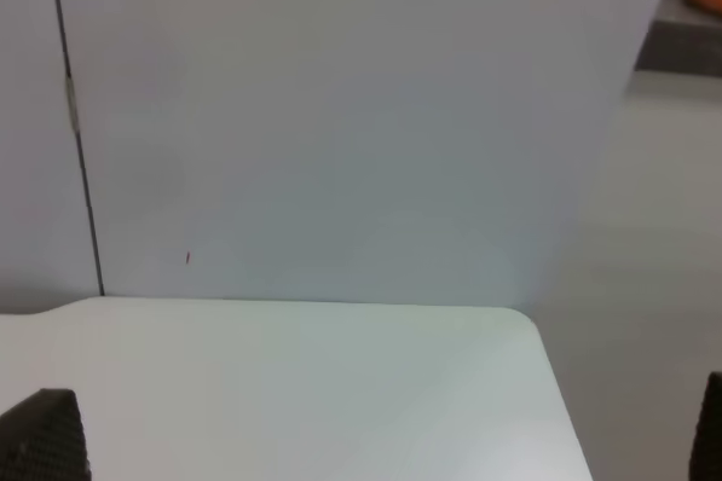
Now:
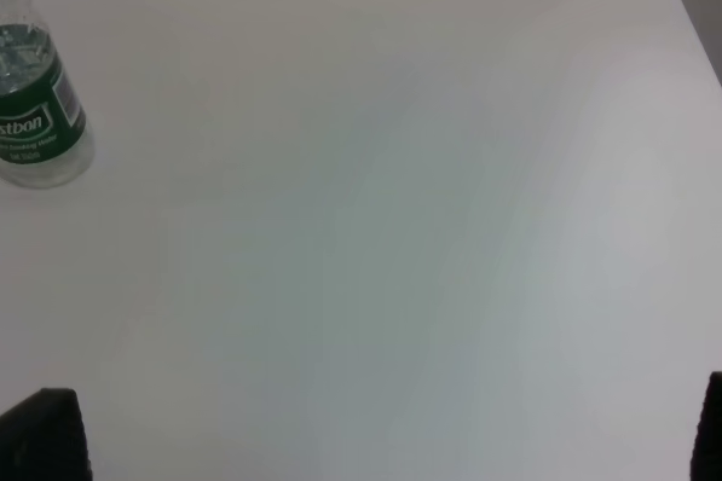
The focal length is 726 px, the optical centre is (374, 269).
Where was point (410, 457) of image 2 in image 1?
out of view
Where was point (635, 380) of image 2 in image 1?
out of view
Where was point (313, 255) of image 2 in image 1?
out of view
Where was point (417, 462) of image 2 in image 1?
out of view
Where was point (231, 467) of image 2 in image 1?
out of view
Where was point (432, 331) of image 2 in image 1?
out of view
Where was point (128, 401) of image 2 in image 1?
out of view
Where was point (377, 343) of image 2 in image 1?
out of view
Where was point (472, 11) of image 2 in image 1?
[365, 398]
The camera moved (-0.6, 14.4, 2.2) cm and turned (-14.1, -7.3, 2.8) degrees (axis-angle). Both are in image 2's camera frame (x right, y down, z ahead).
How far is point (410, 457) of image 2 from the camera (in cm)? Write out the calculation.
In image 1: out of view, so can't triangulate
Estimated depth ≈ 33.6 cm
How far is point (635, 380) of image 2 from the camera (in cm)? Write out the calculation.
In image 1: out of view, so can't triangulate
Estimated depth ≈ 36.6 cm
